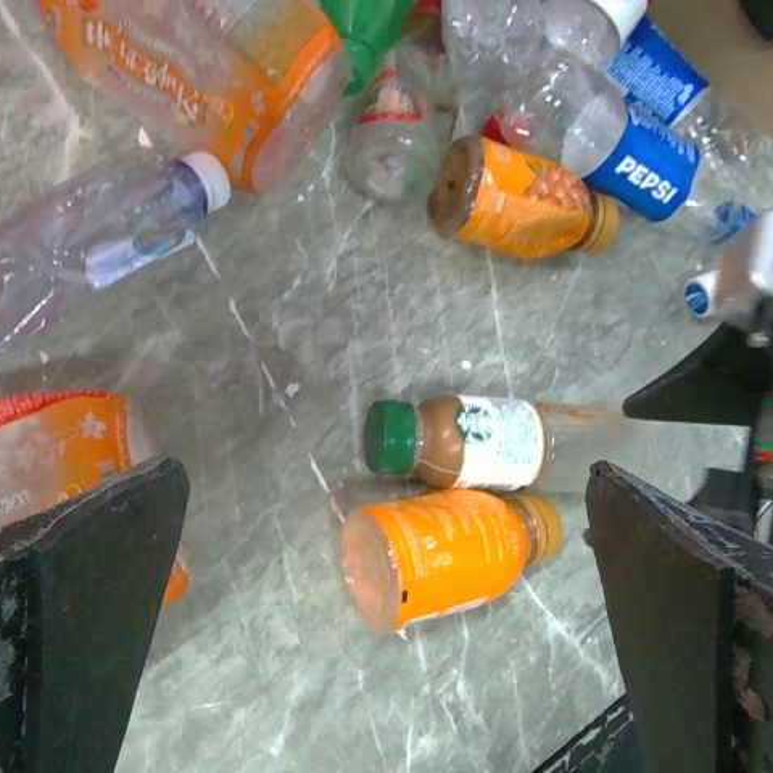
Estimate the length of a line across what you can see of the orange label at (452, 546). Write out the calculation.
Actual size: about 5.8 cm
Edge pixels: (438, 493), (468, 607)
Size in pixels = sqrt((468 - 438)^2 + (607 - 493)^2) = 118 px
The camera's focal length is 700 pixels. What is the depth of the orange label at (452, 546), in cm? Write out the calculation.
Distance = focal length * actual size / size in pixels = 700 * 5.8 / 118 = 34.4 cm
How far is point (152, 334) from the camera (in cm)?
37.6
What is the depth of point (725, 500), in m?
0.259
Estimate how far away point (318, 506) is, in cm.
38.4
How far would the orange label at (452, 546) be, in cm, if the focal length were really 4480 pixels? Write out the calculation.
Distance = focal length * actual size / size in pixels = 4480 * 5.8 / 118 = 220.2 cm
